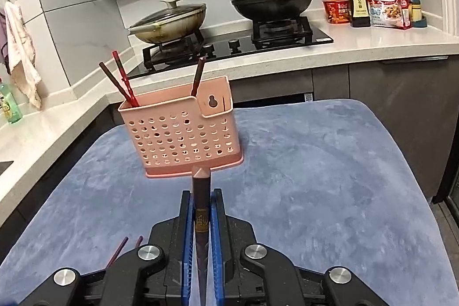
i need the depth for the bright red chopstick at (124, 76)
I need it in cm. 47.4cm
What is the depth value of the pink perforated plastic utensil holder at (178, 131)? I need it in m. 0.445m
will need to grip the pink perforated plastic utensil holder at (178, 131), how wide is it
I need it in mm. 178mm
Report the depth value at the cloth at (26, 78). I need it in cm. 85.1cm
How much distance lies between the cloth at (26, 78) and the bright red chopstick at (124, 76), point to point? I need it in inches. 25.5in
